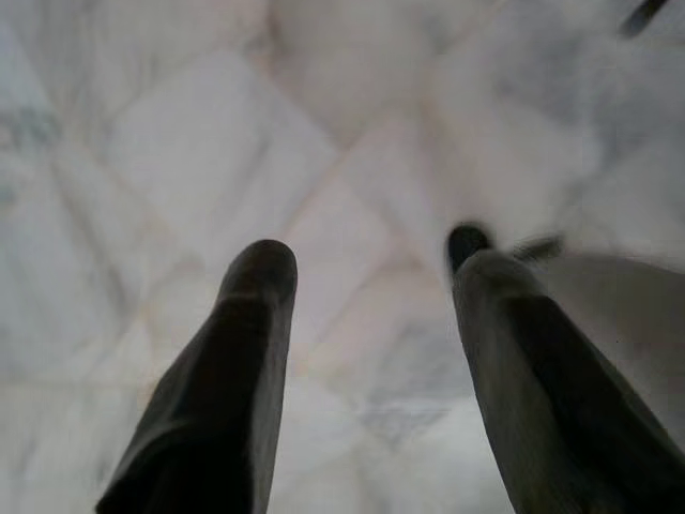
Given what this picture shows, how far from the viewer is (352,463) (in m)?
0.702

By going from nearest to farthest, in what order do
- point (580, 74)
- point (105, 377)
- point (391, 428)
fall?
1. point (580, 74)
2. point (391, 428)
3. point (105, 377)

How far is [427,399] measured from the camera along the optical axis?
662 millimetres

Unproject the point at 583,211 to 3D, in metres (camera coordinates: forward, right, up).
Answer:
(0.600, 0.334, 0.066)

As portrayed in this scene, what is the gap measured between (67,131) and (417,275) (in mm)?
707

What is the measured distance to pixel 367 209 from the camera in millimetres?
662

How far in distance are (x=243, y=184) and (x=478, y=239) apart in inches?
14.86

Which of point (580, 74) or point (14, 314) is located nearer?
point (580, 74)

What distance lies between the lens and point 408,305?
2.160 feet

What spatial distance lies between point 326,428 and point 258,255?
670 millimetres

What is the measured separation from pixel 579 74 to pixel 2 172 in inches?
41.05

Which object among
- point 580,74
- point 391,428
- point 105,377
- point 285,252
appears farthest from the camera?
point 105,377

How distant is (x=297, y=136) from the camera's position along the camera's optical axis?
67.7cm

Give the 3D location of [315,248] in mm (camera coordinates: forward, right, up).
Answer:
(684, -46, 15)

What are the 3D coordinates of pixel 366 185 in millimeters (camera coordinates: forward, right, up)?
(660, 34, 110)

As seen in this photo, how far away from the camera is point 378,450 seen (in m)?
0.689

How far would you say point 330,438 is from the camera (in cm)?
70.7

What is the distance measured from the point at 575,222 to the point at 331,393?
1.466 ft

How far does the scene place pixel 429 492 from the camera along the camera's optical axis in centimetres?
67.5

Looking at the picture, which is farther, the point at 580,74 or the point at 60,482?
the point at 60,482

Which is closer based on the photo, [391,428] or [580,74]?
[580,74]

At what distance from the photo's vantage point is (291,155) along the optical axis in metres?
0.681

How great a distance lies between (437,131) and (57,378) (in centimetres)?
85.6
